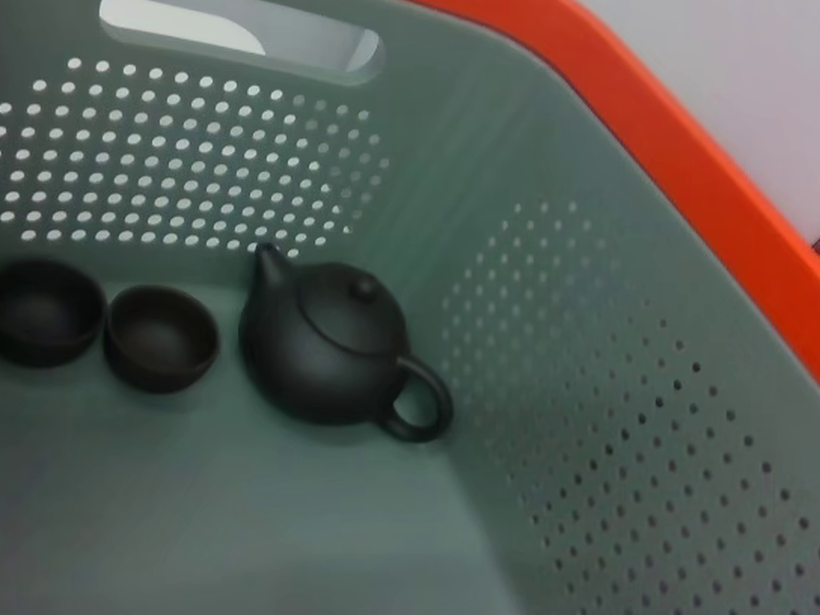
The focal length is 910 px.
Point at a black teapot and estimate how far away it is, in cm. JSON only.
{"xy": [329, 345], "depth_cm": 38.6}
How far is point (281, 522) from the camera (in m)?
0.367
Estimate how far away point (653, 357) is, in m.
0.333
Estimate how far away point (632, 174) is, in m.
0.339
